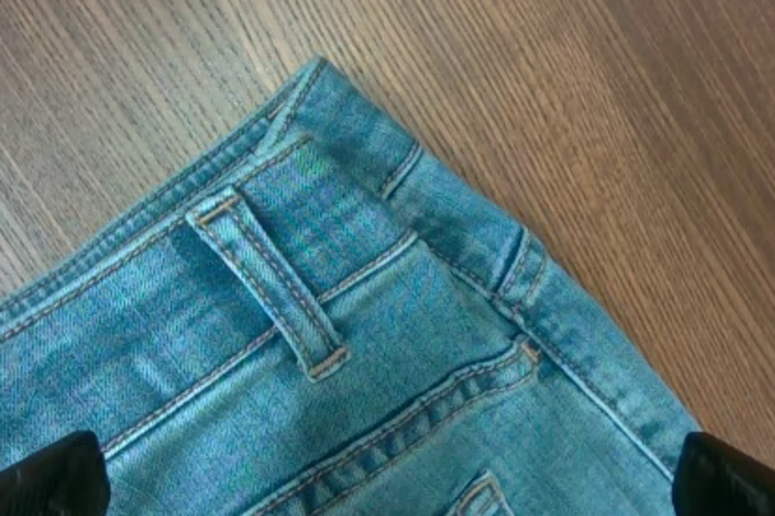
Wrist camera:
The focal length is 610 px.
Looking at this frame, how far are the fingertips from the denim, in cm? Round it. roughly 9 centimetres
